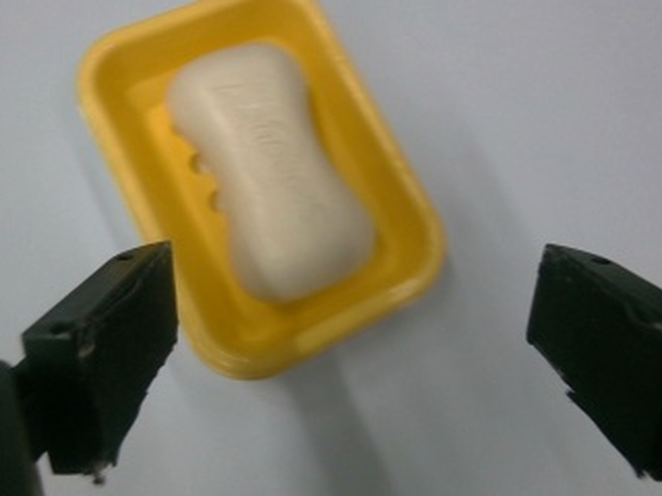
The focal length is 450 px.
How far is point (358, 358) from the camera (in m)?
0.180
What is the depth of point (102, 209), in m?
0.179
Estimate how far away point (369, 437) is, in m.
0.175
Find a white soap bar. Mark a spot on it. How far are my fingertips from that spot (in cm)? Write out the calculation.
Where the fingertips would meet: pixel (343, 273), depth ≈ 11.2 cm
White soap bar: pixel (236, 98), depth ≈ 14.9 cm
Forward = object depth - fingertip depth = 14.9 - 11.2 = 3.7 cm
Right of the fingertips ≈ -3.2 cm
Down from the fingertips ≈ -5.6 cm
Distance = √(forward² + right² + down²) = √(3.7² + (-3.2)² + (-5.6)²) = 7.4 cm
